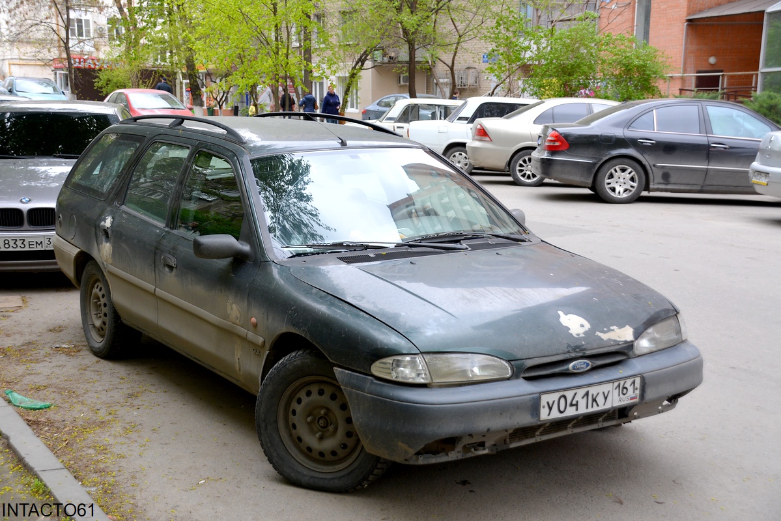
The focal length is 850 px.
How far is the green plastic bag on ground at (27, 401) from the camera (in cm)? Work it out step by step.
Edges: (4, 391), (50, 407)
Physical span ≈ 27.6 cm
Span in pixels = sqrt((50 - 4)^2 + (407 - 391)^2) = 49 px
Depth = focal length * physical span / span in pixels = 850 * 27.6 / 49 = 478.8 cm
